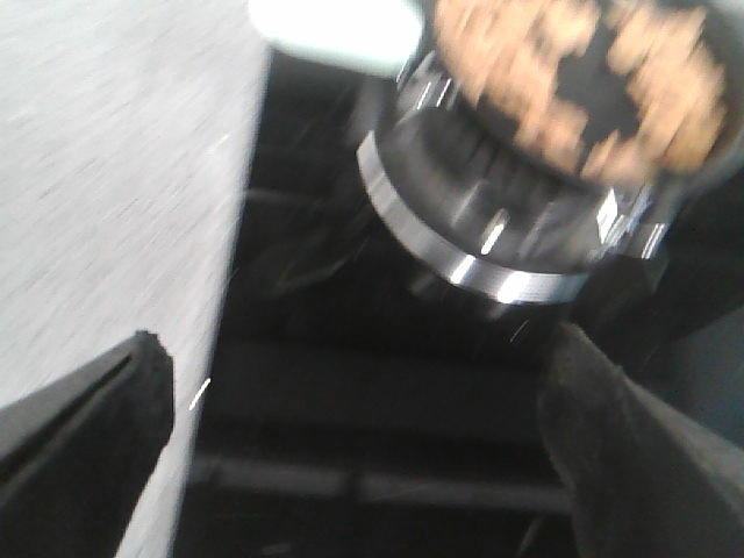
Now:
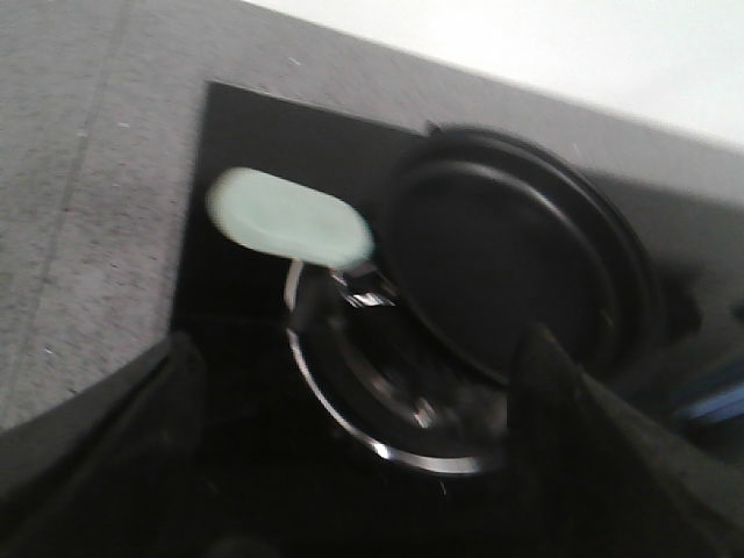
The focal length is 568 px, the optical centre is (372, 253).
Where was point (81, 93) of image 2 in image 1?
out of view
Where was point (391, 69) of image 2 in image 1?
out of view
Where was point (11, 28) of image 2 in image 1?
out of view
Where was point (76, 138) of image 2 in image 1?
out of view
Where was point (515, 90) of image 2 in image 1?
out of view
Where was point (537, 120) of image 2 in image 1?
out of view
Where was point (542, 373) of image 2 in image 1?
on the gripper
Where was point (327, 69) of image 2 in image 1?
out of view
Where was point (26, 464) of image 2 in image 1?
on the gripper
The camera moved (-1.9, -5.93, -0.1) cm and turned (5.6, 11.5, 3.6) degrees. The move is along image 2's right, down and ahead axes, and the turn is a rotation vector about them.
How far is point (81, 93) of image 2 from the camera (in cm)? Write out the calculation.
Same point in image 1: out of view, so can't triangulate
Depth ≈ 36.7 cm
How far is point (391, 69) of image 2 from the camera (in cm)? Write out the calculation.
Same point in image 1: out of view, so can't triangulate
Depth ≈ 50.0 cm
